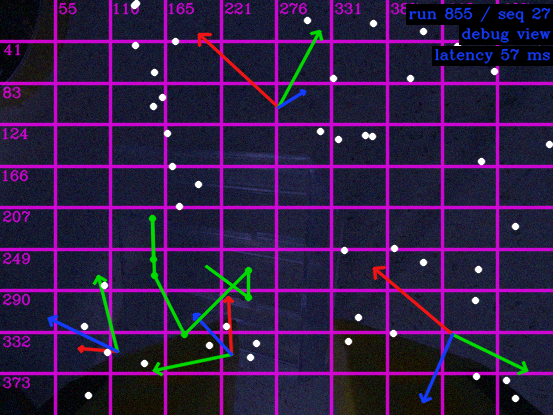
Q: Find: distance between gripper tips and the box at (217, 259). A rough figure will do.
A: 5 inches
